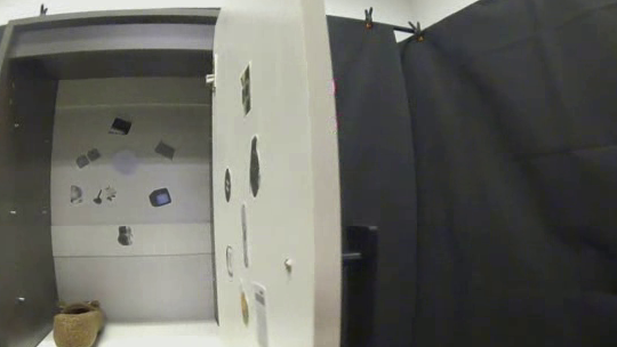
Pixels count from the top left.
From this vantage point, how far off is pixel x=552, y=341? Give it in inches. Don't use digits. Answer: twenty-seven inches
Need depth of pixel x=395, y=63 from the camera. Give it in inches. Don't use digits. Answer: forty-seven inches
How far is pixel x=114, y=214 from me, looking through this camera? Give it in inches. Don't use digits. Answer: twenty-six inches
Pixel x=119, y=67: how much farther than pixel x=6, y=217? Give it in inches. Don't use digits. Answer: seven inches
